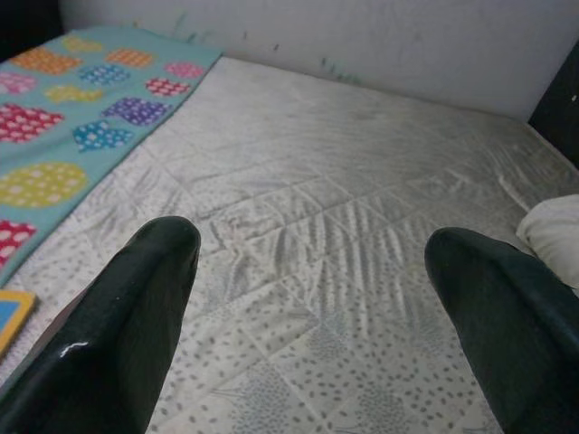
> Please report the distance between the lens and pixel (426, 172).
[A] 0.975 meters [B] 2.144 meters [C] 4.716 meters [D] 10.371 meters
[A]
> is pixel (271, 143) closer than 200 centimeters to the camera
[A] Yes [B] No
[A]
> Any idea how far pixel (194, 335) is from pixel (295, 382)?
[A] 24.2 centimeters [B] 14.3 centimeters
[B]
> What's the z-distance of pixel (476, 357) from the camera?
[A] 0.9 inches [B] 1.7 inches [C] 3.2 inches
[C]
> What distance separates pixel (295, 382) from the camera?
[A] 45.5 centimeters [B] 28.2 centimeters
[A]
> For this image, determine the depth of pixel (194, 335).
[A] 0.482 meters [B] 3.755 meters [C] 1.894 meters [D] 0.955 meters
[A]
